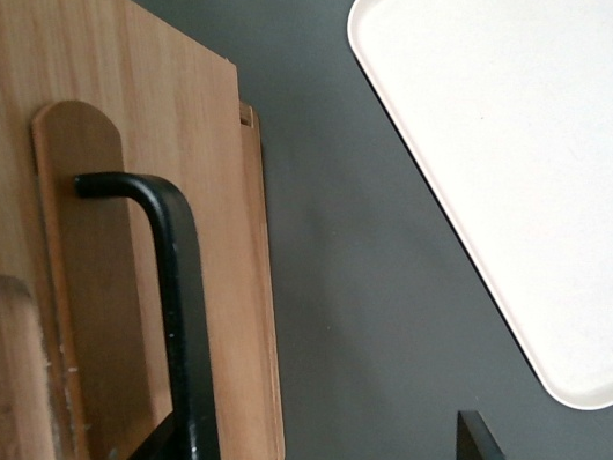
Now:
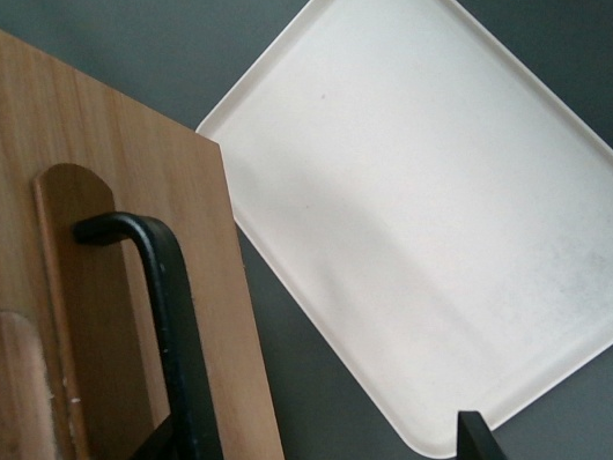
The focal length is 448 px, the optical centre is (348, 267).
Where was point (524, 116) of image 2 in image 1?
out of view
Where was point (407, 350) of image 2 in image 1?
[566, 296]
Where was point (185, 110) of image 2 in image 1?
out of view
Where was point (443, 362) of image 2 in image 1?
[603, 314]
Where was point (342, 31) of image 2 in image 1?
out of view
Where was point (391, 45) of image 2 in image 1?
out of view
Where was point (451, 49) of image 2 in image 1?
out of view
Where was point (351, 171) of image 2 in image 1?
[547, 84]
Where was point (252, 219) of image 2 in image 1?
[410, 119]
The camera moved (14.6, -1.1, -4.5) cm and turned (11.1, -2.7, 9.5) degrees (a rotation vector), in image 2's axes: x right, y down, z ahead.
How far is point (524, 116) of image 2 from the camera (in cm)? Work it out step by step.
Match in image 1: out of view, so can't triangulate
Depth: about 35.2 cm
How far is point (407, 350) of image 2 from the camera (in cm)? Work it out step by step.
Match in image 1: (566, 296)
Lens distortion: small
Corrected for the turn = (566, 296) rotated by (-11.1, 2.7, -9.5) degrees = (608, 346)
Shift in x = 608 - 407 = 201 px
Pixels from centre = 608 - 348 = 260 px
Depth = (focal length * move right - pixels from centre * move ahead) / shift = (448 * 14.6 - 260 * (-4.5)) / 201 = (6540.8 - (-1170)) / 201 = 7710.8 / 201 = 38.4 cm
